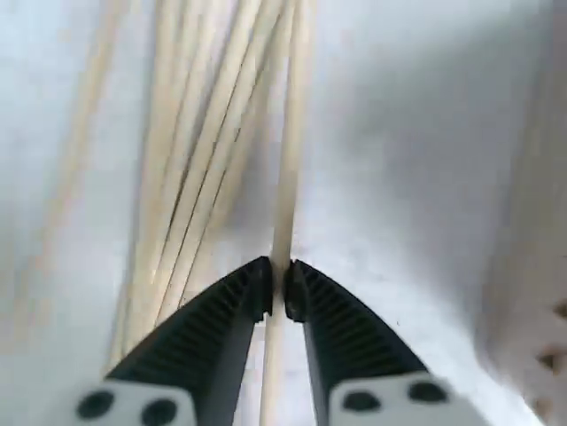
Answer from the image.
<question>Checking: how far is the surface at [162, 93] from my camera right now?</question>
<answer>I'd estimate 14.7 cm.</answer>
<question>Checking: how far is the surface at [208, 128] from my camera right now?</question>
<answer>I'd estimate 14.8 cm.</answer>
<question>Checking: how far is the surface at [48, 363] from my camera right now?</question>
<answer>I'd estimate 17.1 cm.</answer>
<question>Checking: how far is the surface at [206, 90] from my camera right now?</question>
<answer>I'd estimate 14.6 cm.</answer>
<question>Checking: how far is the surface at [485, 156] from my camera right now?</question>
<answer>I'd estimate 14.5 cm.</answer>
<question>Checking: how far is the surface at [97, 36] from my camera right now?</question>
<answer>I'd estimate 14.6 cm.</answer>
